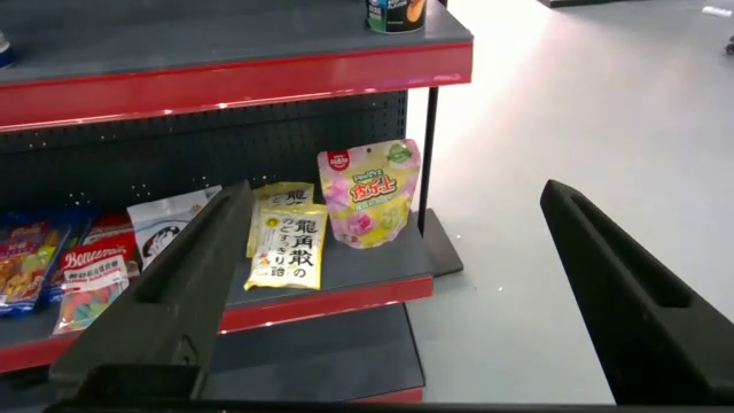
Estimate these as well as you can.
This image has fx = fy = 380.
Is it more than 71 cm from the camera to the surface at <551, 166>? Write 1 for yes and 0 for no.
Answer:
1
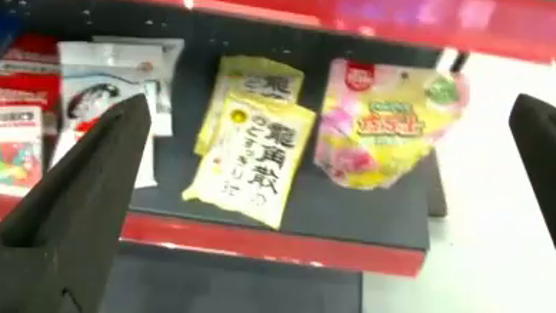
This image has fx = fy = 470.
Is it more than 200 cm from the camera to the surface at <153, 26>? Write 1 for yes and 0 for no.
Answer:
0
